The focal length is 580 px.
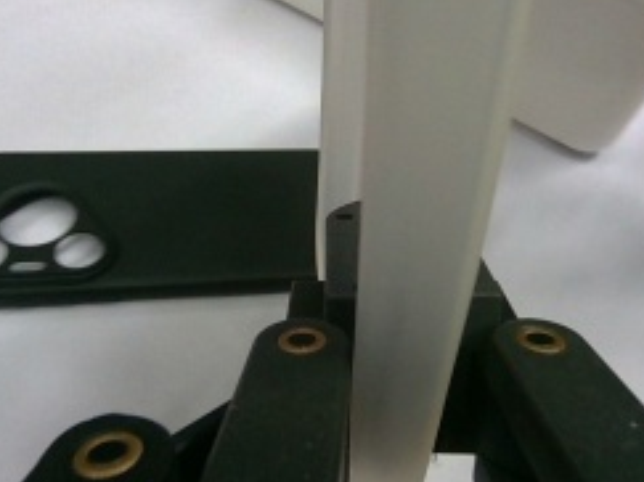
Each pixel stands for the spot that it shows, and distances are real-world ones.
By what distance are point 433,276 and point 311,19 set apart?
13.47 inches

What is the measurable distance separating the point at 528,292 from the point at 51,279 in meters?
0.20

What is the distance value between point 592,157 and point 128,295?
25.8 cm

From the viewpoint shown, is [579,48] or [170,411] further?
[579,48]

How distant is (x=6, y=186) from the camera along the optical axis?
0.24 meters

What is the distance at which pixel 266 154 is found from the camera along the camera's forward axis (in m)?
0.27

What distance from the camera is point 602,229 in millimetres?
288

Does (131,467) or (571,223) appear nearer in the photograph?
(131,467)

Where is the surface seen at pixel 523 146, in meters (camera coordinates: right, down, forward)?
(0.113, -0.053, 0.319)

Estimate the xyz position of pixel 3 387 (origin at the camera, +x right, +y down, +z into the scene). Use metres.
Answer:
(-0.109, 0.050, 0.200)

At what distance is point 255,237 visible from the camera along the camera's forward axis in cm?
24.3

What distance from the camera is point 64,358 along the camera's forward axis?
20.9 centimetres

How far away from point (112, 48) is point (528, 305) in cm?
26.0

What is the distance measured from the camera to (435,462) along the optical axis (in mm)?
205

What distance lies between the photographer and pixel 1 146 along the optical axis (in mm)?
269

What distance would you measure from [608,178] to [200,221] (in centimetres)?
22.3

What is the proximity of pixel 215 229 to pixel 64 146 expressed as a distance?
93mm

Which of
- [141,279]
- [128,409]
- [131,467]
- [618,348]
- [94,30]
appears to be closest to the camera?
[131,467]

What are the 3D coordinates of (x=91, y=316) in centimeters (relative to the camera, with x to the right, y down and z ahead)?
(-8.7, 2.9, 22.0)

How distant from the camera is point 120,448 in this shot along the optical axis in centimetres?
6.2

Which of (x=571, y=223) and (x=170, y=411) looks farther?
(x=571, y=223)

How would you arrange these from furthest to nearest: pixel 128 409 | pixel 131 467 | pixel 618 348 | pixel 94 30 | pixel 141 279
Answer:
pixel 94 30, pixel 618 348, pixel 141 279, pixel 128 409, pixel 131 467

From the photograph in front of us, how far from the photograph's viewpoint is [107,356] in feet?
0.69
